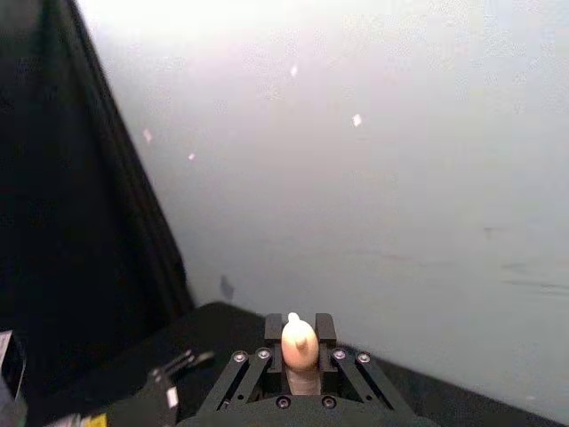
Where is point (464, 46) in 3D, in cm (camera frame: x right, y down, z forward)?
(16.4, -15.1, 31.4)

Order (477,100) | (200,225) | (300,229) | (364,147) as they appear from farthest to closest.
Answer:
(200,225) > (300,229) > (364,147) > (477,100)

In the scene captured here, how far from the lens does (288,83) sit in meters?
0.479

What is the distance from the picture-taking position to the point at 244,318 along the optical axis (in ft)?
2.549

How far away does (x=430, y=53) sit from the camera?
13.23 inches

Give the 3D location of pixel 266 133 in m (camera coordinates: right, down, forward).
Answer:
(-0.026, -0.125, 0.548)

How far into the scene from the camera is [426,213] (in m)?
0.401

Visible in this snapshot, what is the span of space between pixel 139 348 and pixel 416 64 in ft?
2.548

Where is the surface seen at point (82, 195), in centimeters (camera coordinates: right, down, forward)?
(-51.2, -4.7, 88.7)

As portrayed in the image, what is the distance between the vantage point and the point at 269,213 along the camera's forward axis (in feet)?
2.026

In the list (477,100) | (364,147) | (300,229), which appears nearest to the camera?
(477,100)

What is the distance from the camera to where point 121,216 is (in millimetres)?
944

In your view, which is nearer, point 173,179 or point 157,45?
point 157,45

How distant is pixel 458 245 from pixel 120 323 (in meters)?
0.879

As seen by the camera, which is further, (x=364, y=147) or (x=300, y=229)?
(x=300, y=229)

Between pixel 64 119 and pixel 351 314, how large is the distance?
821 millimetres

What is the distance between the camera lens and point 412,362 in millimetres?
499

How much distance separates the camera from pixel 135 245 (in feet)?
3.142

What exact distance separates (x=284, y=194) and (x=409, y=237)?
218mm

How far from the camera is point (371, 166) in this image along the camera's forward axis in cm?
43.2

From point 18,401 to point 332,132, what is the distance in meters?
0.424

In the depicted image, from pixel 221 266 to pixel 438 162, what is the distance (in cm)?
58.4

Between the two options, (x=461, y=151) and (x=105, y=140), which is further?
(x=105, y=140)
